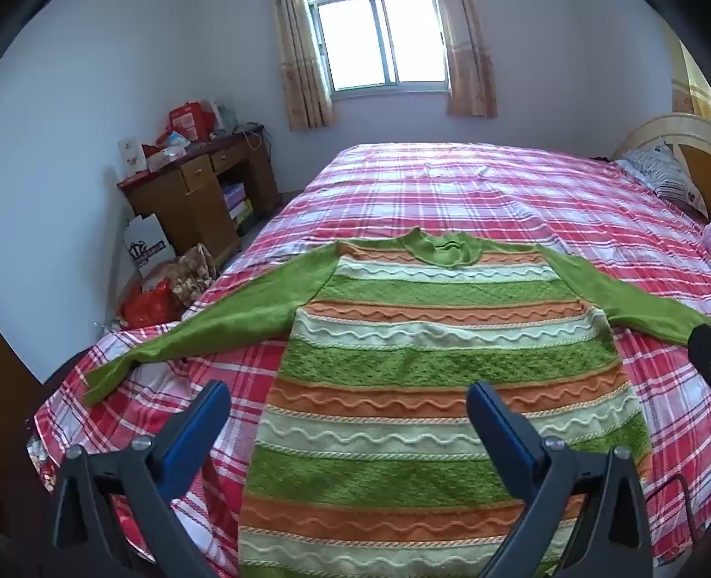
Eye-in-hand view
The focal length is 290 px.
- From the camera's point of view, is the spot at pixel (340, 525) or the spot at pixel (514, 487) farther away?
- the spot at pixel (340, 525)
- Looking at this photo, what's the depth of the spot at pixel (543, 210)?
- about 21.1in
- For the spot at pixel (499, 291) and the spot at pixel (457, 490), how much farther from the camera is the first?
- about 6.6in
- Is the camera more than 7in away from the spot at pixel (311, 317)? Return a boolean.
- true
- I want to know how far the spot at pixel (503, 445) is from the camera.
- about 2.8in
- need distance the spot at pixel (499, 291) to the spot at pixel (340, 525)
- about 12.8in
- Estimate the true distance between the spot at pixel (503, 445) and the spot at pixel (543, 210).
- about 25.6in
